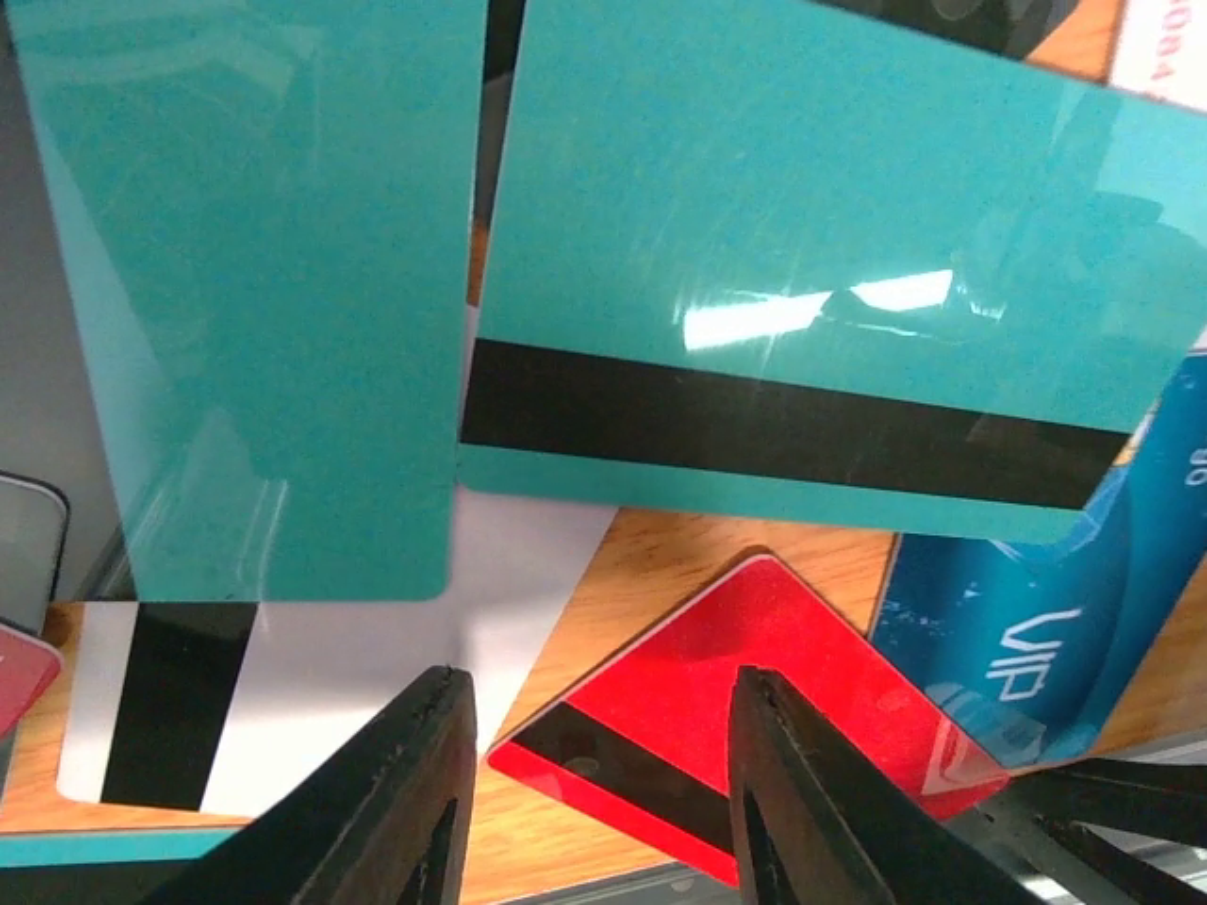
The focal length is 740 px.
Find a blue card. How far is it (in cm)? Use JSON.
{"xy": [1025, 640], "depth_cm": 11.7}
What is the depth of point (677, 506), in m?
0.090
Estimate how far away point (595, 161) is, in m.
0.068
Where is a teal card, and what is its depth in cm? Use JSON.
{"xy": [257, 164], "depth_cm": 6.3}
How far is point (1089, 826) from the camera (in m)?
0.163
